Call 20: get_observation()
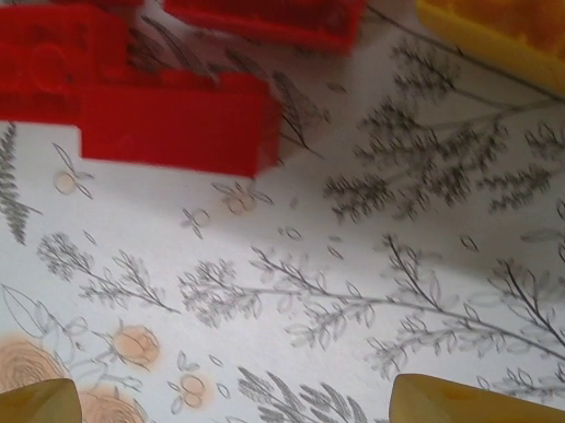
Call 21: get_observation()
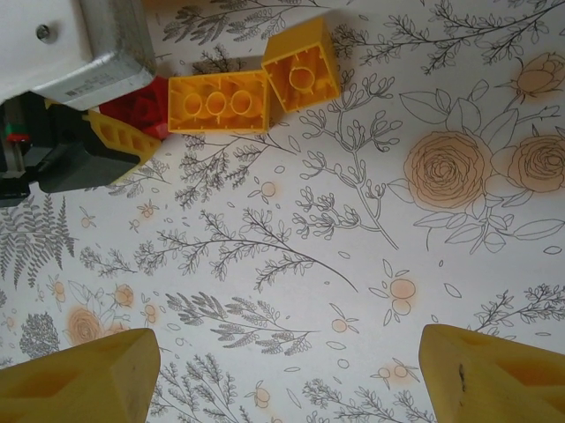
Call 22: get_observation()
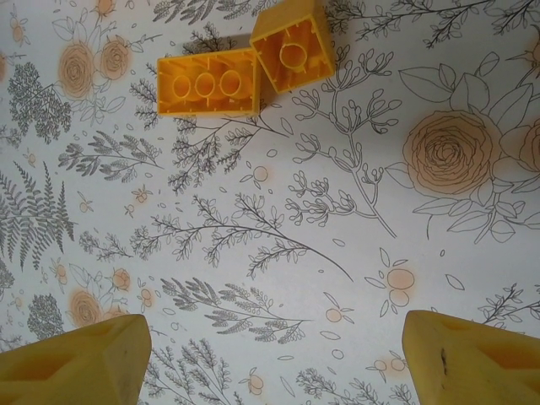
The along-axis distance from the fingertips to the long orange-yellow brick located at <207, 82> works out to 121 mm.
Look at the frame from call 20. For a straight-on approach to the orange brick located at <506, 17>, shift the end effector 58 mm to the right and 76 mm up.
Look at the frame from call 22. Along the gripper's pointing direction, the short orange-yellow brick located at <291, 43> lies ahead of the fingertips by 100 mm.
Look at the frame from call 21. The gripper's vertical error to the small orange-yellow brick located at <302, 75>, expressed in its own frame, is 60 mm up.
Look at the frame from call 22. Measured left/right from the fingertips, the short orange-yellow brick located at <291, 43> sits 8 mm to the right.
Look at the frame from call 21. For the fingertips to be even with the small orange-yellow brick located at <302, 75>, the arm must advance 123 mm.
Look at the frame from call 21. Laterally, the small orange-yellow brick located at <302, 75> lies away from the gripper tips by 9 mm to the right.
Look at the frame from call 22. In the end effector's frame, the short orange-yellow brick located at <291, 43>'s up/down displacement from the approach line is 74 mm up.
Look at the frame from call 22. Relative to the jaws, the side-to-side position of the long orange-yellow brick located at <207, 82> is 36 mm to the left.
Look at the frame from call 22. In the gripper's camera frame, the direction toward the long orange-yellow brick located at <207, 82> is up.
